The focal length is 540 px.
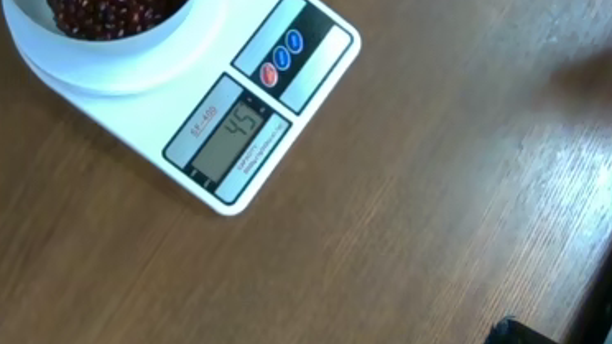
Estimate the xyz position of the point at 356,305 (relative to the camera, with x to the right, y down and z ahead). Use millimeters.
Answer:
(31, 85, 348)

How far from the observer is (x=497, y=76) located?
1.277 feet

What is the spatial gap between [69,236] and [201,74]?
0.440 feet

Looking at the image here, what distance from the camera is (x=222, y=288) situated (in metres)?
0.338

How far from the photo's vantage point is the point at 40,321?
31.9 cm

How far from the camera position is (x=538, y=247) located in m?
0.372

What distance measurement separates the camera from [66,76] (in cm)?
30.9

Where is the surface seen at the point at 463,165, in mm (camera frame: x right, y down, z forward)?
(104, -5, 374)

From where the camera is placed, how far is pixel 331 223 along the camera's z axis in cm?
35.5

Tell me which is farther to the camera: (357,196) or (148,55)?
(357,196)

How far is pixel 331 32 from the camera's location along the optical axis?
360 mm

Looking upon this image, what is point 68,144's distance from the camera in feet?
1.117

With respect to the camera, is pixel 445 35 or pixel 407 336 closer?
pixel 407 336

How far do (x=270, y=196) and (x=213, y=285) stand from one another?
6.8 centimetres

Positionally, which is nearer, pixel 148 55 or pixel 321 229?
pixel 148 55

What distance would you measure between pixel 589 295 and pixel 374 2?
243mm

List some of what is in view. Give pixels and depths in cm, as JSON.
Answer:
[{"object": "scale", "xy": [229, 25], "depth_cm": 34.5}]

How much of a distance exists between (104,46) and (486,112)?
0.256 m
